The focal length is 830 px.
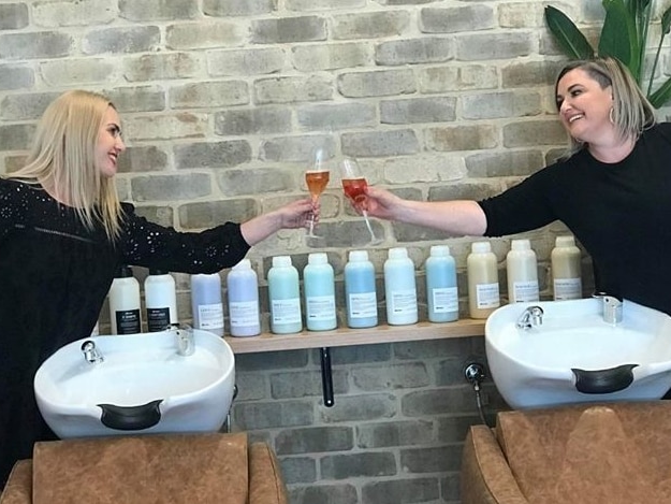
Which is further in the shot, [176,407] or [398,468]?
[398,468]

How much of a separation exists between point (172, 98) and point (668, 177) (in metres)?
1.24

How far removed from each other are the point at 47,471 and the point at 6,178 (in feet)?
2.11

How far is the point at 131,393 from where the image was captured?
180 cm

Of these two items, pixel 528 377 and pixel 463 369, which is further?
pixel 463 369

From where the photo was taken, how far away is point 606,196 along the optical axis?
1.95 meters

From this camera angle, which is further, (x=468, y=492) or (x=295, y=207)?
(x=295, y=207)

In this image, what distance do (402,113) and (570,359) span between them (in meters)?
0.78

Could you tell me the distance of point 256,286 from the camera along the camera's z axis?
2127 mm

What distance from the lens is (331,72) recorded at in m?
2.20

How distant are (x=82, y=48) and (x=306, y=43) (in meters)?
0.58

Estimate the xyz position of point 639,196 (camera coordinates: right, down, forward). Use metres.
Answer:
(0.69, -0.13, 1.90)

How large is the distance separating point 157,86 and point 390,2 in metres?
0.65

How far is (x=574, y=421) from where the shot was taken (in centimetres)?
167

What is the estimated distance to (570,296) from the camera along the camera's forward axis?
2.16m

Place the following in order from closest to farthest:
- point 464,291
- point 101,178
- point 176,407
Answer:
point 176,407 → point 101,178 → point 464,291

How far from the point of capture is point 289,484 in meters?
2.28

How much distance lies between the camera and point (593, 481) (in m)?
1.61

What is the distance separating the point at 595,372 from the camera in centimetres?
166

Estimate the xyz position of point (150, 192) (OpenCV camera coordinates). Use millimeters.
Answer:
(-489, -156, 2207)

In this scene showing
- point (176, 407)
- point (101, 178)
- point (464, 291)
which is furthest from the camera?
point (464, 291)

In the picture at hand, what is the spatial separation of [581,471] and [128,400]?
0.94 metres

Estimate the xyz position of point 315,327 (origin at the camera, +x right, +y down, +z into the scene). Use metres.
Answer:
(-0.05, 0.19, 2.11)
